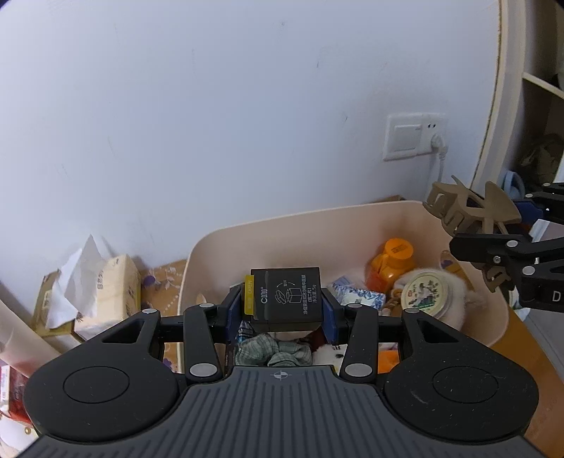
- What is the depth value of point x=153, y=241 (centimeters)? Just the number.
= 38.6
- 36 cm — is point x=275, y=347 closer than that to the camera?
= Yes
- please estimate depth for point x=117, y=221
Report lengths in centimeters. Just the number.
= 33.9
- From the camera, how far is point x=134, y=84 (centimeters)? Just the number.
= 24.4
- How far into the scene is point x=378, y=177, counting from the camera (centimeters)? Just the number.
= 48.7
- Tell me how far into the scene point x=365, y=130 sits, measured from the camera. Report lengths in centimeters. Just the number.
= 41.0
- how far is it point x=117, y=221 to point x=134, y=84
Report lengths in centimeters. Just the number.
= 20.0
